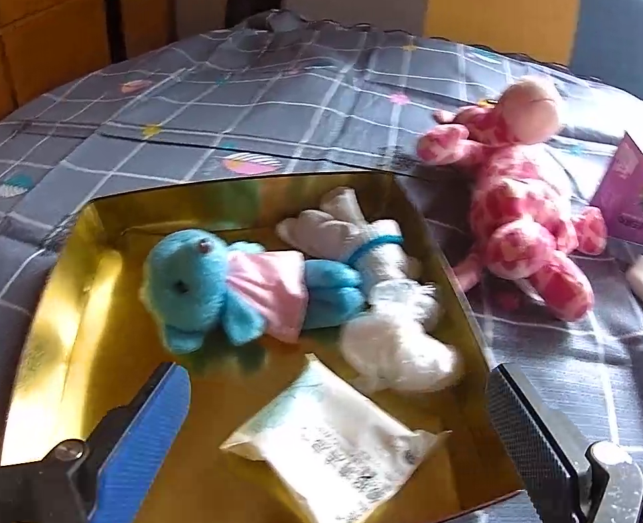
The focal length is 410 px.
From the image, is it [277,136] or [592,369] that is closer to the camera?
[592,369]

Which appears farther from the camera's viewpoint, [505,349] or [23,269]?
[23,269]

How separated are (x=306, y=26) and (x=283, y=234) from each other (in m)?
0.749

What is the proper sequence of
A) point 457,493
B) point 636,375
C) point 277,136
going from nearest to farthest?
point 457,493, point 636,375, point 277,136

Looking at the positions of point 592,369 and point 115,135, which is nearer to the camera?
point 592,369

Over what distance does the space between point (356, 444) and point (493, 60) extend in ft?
2.619

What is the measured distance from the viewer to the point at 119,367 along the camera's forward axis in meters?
0.257

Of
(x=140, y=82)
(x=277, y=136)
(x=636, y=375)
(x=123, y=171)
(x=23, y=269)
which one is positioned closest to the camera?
(x=636, y=375)

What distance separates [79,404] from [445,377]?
239 mm

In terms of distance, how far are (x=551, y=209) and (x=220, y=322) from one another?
264 millimetres

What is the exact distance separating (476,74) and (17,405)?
79.1 centimetres

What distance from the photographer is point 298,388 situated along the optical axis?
0.219m

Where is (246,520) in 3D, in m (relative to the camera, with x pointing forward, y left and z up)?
(0.190, 0.042, -0.143)

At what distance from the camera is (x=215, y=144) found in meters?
0.472

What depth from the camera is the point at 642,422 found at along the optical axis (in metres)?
0.223

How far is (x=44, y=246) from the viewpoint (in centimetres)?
34.0

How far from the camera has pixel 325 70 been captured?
62.7 cm

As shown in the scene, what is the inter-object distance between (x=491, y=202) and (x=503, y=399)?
0.238 metres

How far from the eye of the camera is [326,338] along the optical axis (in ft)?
0.923

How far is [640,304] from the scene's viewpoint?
0.313 m

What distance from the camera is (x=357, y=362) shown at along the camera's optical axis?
0.243 m

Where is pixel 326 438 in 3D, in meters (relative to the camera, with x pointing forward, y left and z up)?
(0.205, -0.002, -0.095)

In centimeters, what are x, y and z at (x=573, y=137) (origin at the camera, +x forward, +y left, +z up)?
(58.2, -43.3, 21.3)
